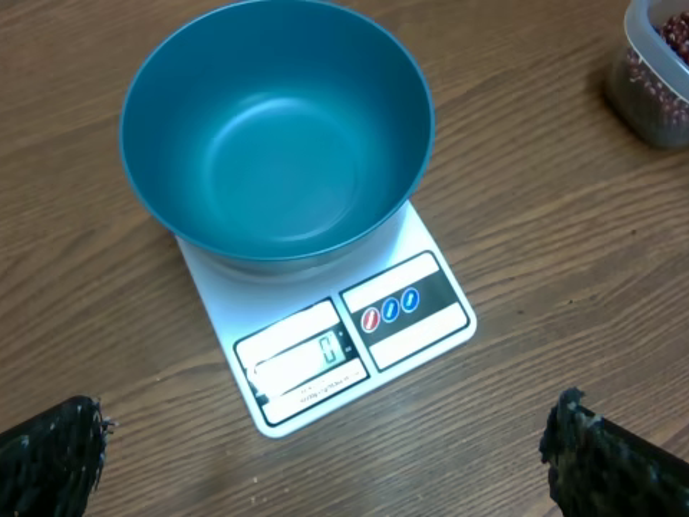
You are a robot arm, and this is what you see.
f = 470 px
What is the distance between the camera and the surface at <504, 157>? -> approximately 0.365 m
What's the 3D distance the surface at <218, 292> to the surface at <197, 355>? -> approximately 0.045 m
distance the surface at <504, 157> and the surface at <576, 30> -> approximately 0.156 m
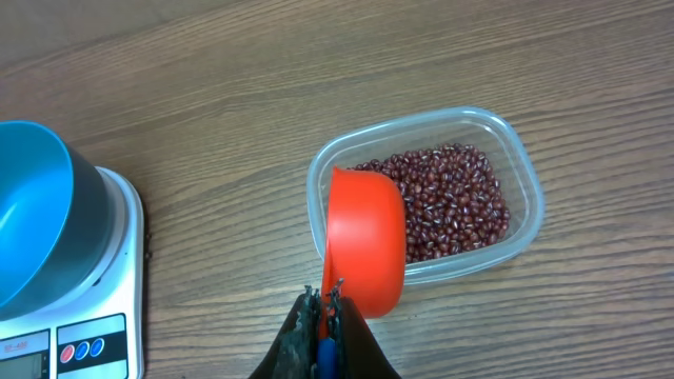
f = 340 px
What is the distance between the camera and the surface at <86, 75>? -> approximately 0.451 m
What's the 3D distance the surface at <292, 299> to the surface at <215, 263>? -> approximately 0.084 m
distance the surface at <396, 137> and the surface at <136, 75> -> approximately 0.359 m
